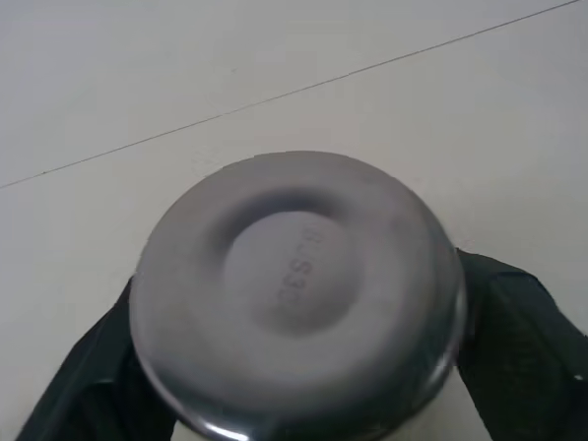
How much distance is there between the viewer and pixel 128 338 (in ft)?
0.202

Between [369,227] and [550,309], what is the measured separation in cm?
3.2

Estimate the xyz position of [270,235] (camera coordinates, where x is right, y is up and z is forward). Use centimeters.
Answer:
(-0.4, -0.2, 6.4)

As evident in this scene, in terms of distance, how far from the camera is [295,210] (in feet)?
0.216

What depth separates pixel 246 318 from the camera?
0.190 feet

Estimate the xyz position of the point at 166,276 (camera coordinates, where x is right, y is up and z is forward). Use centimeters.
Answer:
(-2.0, -0.9, 6.1)

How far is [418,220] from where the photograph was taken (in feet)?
0.212

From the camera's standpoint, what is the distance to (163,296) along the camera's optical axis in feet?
0.196

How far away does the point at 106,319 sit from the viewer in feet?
0.218

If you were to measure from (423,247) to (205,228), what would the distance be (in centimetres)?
3.5

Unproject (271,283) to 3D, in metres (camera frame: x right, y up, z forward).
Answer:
(-0.004, -0.010, 0.060)

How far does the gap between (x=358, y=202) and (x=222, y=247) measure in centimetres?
2.4

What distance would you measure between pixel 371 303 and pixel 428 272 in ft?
0.035

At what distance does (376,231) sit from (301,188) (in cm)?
1.5

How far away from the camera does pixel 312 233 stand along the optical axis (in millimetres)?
63

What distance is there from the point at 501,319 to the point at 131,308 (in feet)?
0.202

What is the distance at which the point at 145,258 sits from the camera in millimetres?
64

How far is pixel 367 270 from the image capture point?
61mm
